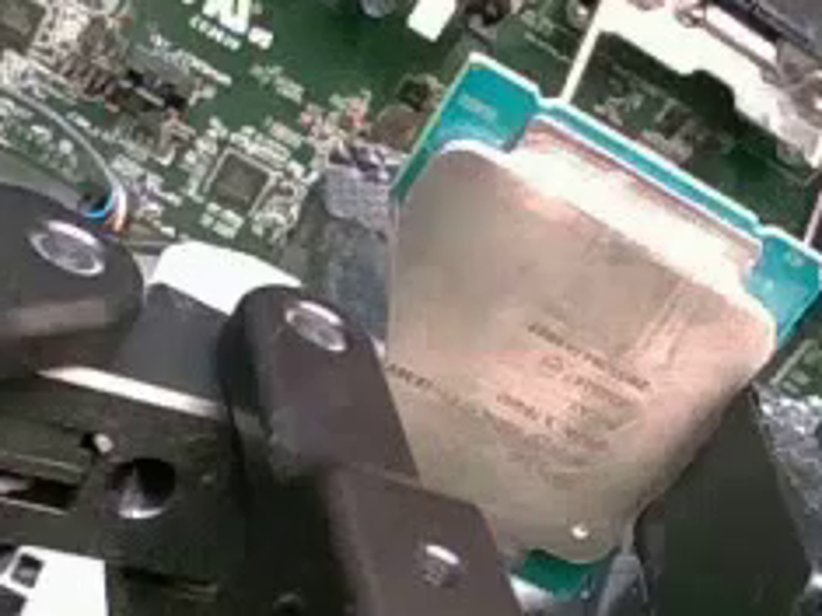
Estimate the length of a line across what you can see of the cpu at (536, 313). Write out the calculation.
Physical span: about 4.1 cm
Edges: (388, 207), (704, 433)
Span in pixels = sqrt((704 - 388)^2 + (433 - 207)^2) = 388 px
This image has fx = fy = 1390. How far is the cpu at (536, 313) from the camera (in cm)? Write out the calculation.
Distance from the camera = focal length * physical span / span in pixels = 1390 * 4.1 / 388 = 14.7 cm
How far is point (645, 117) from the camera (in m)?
0.320
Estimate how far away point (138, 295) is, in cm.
10.7
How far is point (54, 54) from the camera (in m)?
0.320
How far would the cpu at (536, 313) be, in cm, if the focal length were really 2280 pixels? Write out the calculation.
Distance from the camera = focal length * physical span / span in pixels = 2280 * 4.1 / 388 = 24.1 cm
